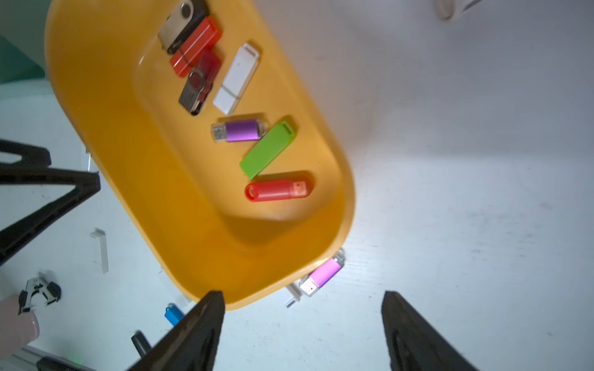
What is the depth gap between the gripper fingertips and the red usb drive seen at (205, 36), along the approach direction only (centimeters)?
That'd be 14.4 cm.
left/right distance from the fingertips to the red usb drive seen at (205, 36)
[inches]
About 3.1 in left.
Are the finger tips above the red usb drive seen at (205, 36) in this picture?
No.
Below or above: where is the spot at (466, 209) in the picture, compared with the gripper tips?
In the picture, the spot at (466, 209) is above the gripper tips.
